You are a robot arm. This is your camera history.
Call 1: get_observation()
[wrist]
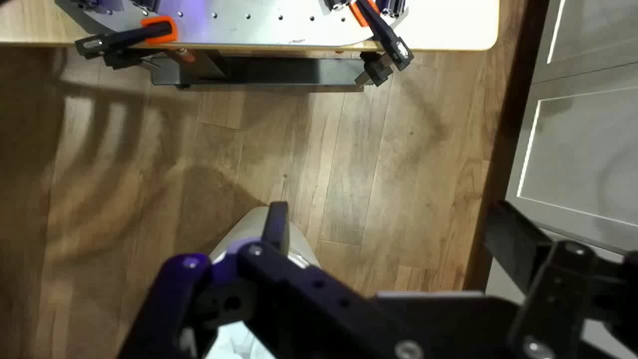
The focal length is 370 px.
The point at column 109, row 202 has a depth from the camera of 119.3 centimetres.
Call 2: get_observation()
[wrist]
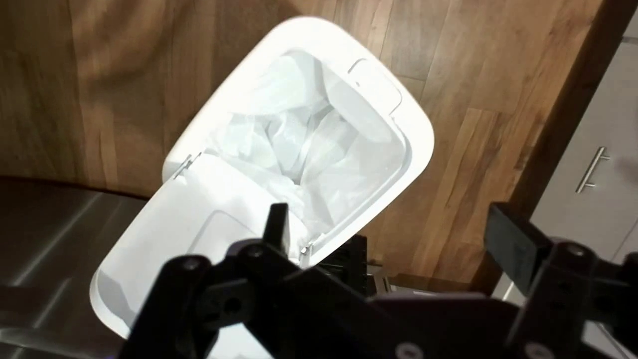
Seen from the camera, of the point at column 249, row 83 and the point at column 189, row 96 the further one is the point at column 189, row 96.
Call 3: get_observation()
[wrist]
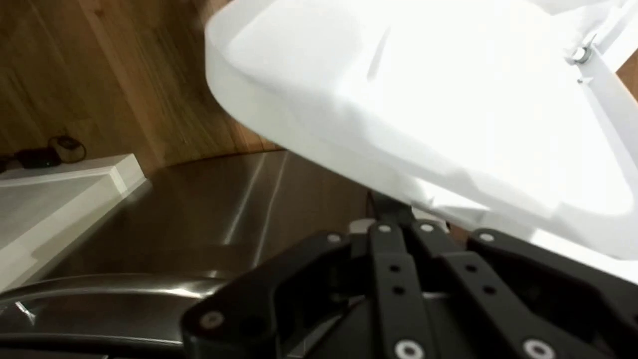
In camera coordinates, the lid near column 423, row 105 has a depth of 22.7 centimetres.
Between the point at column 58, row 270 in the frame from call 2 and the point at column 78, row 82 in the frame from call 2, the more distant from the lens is the point at column 78, row 82 in the frame from call 2.
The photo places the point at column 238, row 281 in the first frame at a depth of 11.1 centimetres.
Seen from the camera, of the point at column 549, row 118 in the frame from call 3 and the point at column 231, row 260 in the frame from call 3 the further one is the point at column 231, row 260 in the frame from call 3.
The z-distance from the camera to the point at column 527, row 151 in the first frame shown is 122.5 centimetres.
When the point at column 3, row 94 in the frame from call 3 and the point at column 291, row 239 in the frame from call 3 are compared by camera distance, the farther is the point at column 3, row 94 in the frame from call 3.
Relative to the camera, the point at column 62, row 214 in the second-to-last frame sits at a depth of 109.0 centimetres.
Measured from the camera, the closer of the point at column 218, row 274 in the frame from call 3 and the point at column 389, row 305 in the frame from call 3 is the point at column 389, row 305 in the frame from call 3.
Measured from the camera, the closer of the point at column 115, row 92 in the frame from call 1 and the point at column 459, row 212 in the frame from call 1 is the point at column 115, row 92 in the frame from call 1.
